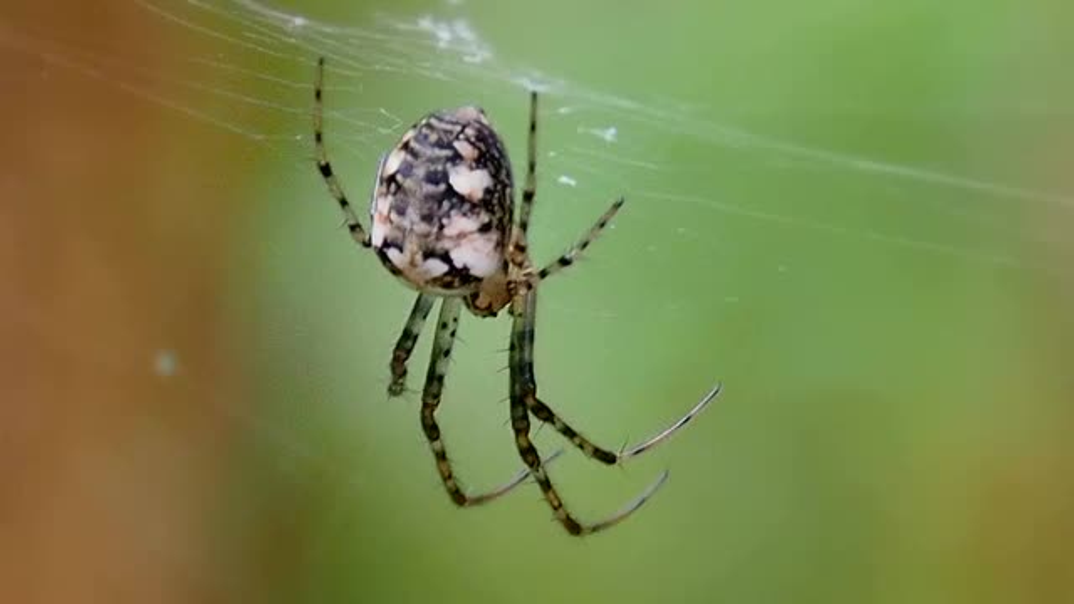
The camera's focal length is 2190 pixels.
* **the spider depth:** 0.05 meters.
